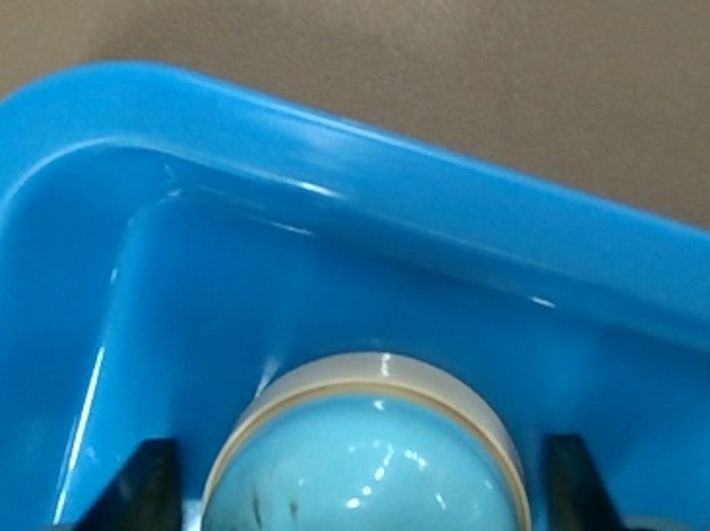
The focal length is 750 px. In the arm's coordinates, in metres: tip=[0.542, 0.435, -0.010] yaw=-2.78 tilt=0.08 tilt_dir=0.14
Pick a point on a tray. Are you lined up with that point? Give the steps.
Tray: pixel (150, 237)
Spot straight below the gripper: (362, 460)
Offset right in the image ≈ -0.040 m
Offset up in the image ≈ 0.052 m
Image right, in the arm's axes = (cos(yaw), sin(yaw)) = (cos(-2.78), sin(-2.78)) = (-0.935, -0.354)
Image up, in the arm's axes = (-sin(yaw), cos(yaw)) = (0.354, -0.935)
Move = offset right × image right + offset up × image up = -0.040 × (-0.935, -0.354) + 0.052 × (0.354, -0.935) = (0.056, -0.034) m
Goal = tip + move = (0.542, 0.435) + (0.056, -0.034) = (0.598, 0.401) m
Distance to move = √(0.056² + (-0.034)²) = 0.066 m
Lined up (within 0.02 m)? 0.066 ≥ 0.02, so no
